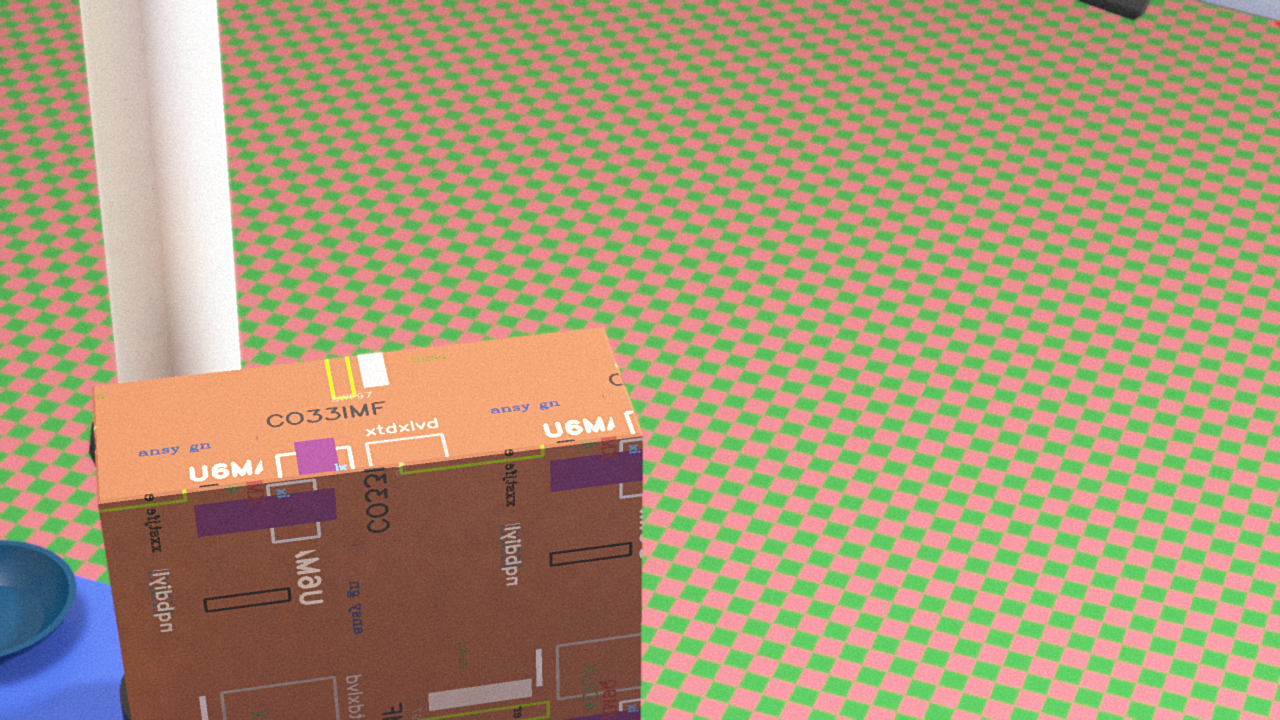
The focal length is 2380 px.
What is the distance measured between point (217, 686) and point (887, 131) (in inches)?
80.47

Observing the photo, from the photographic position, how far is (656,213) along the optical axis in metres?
2.58

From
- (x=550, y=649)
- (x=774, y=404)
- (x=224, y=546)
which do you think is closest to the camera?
(x=224, y=546)

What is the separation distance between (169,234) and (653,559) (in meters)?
1.34

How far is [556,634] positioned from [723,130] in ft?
6.51

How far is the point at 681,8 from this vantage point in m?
2.99

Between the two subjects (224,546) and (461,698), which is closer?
(224,546)

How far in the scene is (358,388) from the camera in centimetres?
76.1

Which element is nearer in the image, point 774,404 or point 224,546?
point 224,546

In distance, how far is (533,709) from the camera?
797 mm

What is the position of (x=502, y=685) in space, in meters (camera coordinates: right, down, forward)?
(-0.046, 0.108, 0.788)

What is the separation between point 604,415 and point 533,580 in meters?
0.06

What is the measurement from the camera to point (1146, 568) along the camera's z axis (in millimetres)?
2085

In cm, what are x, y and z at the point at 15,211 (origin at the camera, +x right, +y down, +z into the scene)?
(-67.5, -16.1, 257.2)

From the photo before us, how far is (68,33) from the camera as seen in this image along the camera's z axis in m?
2.92

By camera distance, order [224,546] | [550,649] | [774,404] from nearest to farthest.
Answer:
[224,546]
[550,649]
[774,404]

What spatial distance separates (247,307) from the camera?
241.9cm

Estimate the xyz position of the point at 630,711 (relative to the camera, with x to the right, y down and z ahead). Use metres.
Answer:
(-0.003, 0.119, 0.807)

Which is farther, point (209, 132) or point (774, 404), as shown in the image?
point (774, 404)

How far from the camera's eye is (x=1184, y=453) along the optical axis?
2224 millimetres

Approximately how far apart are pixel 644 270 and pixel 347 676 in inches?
67.86

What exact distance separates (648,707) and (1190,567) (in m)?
0.51

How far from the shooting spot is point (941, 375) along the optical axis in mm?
2327
